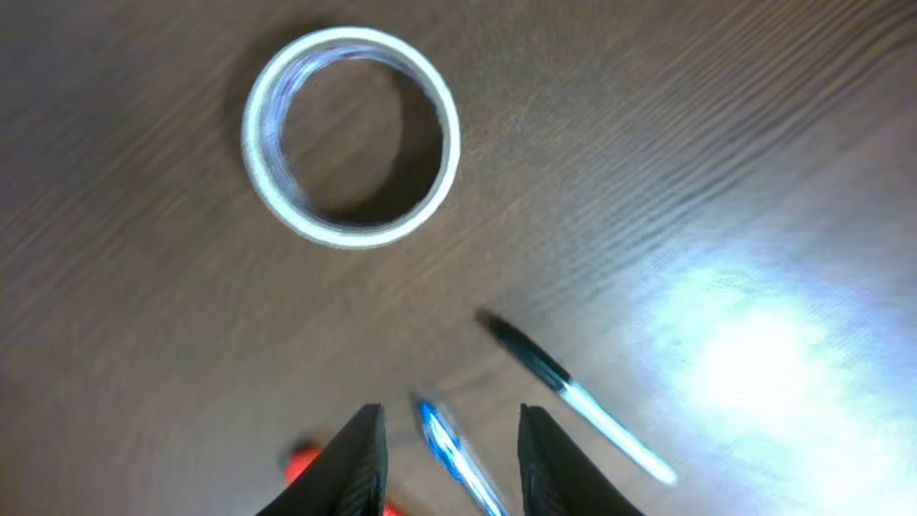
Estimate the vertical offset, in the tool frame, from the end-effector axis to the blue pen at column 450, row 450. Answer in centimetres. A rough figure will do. down by 13 cm
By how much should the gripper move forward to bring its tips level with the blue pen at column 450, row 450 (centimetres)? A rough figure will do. 11 cm
